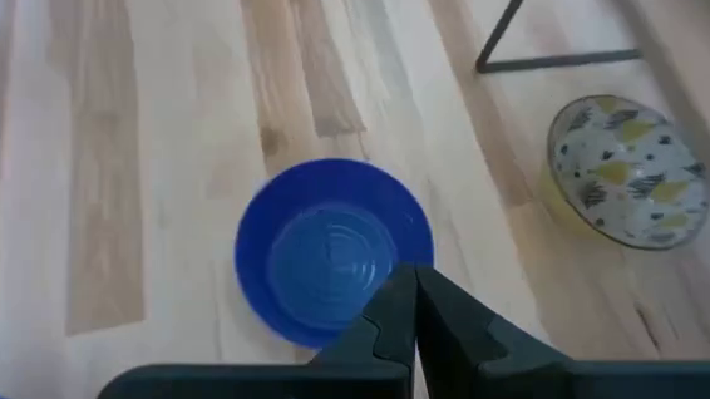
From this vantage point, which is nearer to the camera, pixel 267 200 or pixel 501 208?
pixel 267 200

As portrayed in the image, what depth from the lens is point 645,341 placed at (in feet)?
0.927

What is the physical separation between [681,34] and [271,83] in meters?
0.275

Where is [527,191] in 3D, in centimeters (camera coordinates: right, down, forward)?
(14.0, -0.7, 32.4)

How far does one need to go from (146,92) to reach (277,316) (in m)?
0.209

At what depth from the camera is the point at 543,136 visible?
0.348m

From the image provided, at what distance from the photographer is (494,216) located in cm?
31.2

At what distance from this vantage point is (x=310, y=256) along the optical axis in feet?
0.928

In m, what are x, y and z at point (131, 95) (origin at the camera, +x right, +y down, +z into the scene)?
(-0.175, -0.081, 0.326)

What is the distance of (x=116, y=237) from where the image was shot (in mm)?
281

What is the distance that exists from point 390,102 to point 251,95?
4.52 inches

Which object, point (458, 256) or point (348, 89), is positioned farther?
point (348, 89)

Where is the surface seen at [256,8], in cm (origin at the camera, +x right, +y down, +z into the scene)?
(-8.9, -17.3, 37.5)

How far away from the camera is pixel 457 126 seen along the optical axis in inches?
13.53

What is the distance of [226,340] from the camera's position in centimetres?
26.1

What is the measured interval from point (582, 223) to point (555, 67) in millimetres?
190

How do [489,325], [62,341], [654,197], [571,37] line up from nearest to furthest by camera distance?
[489,325]
[62,341]
[654,197]
[571,37]

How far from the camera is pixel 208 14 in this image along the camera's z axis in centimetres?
36.7

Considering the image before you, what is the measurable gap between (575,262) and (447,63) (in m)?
0.204

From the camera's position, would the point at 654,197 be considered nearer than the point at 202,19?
Yes

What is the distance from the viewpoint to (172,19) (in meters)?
0.360

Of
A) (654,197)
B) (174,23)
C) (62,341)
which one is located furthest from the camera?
(174,23)

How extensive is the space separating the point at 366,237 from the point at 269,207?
0.236 ft
